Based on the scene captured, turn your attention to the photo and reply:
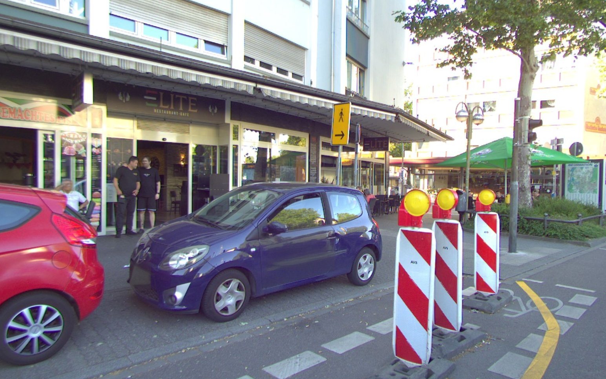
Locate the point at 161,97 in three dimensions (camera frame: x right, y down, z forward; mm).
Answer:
(-3461, -2168, 9617)

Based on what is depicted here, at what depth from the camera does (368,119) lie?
14.3m

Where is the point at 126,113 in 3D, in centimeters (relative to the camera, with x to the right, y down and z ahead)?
(-440, -182, 978)

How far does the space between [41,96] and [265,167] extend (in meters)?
12.6

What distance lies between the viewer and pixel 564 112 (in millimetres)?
29049

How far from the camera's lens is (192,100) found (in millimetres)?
10097

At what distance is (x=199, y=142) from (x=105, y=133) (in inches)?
104

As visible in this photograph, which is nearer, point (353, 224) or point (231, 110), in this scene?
point (353, 224)

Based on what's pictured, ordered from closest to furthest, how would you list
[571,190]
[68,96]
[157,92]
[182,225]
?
[182,225], [68,96], [157,92], [571,190]

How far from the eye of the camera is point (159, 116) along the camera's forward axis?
33.8ft

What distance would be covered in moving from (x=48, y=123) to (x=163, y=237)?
214 inches

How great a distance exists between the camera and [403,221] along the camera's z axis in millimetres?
3069

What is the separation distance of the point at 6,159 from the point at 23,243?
1137 cm

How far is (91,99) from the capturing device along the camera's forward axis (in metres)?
8.59

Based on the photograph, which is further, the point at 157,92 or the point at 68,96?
the point at 157,92

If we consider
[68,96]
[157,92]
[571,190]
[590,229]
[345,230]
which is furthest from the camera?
[571,190]

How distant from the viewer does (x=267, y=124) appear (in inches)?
471

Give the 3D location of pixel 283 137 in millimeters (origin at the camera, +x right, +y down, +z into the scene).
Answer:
(-657, -1685, 13160)

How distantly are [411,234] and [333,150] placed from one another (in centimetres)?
559

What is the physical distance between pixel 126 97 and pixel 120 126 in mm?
942

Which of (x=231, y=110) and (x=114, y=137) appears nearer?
(x=114, y=137)

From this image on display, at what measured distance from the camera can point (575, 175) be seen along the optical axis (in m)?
15.4

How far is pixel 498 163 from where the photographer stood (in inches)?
622
